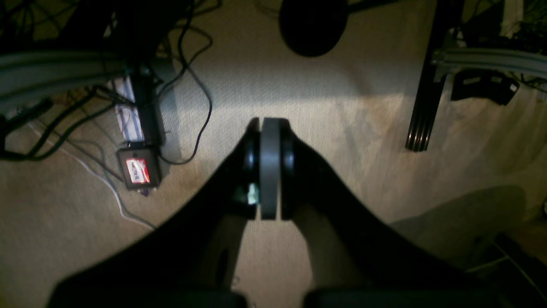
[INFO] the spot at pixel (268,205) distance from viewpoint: 9.3 cm
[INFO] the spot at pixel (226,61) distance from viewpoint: 36.5 cm
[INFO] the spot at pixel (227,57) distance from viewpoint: 36.3 cm
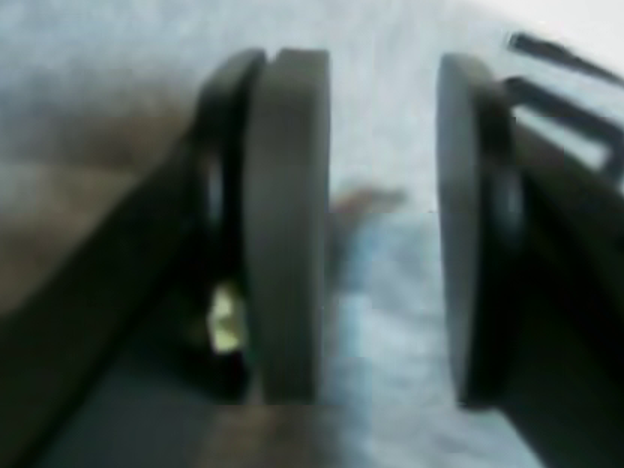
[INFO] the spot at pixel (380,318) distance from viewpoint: 17.8 cm
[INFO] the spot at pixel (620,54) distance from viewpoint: 19.8 cm
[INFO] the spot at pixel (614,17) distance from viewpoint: 19.8 cm
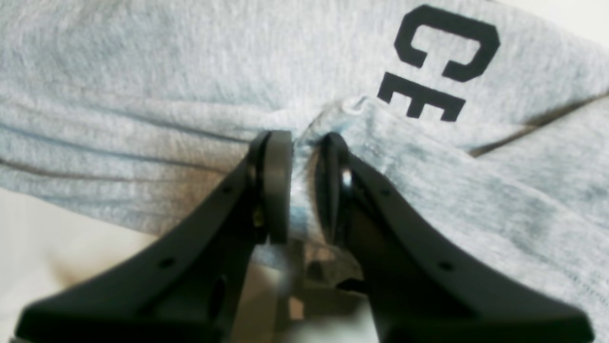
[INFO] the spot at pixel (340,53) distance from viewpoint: 11.0 cm
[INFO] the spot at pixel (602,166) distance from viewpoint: 10.0 cm
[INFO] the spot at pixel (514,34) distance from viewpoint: 10.7 cm
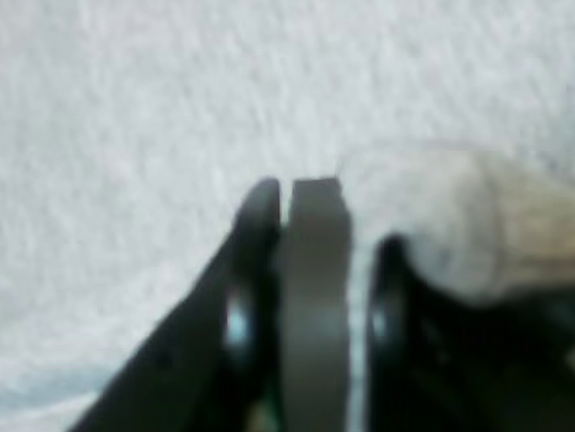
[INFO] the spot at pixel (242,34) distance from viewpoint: 19.0 cm
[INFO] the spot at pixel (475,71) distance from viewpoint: 16.1 cm
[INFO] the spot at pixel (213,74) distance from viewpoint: 19.3 cm
